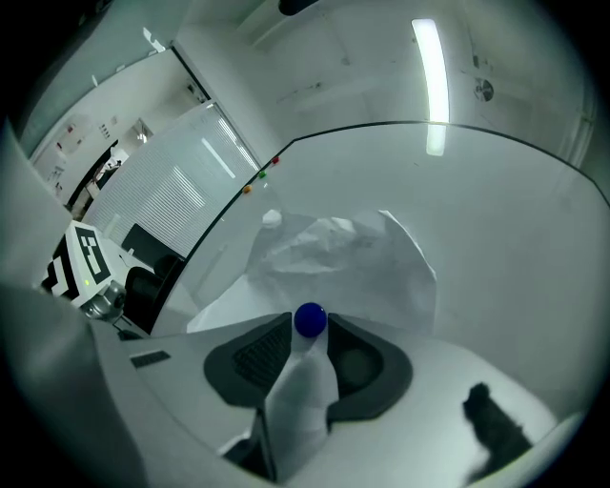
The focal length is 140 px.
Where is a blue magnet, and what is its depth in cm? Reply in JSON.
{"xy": [310, 320], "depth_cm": 10.8}
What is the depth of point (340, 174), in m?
0.238
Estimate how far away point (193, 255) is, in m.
0.291
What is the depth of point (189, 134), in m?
1.001
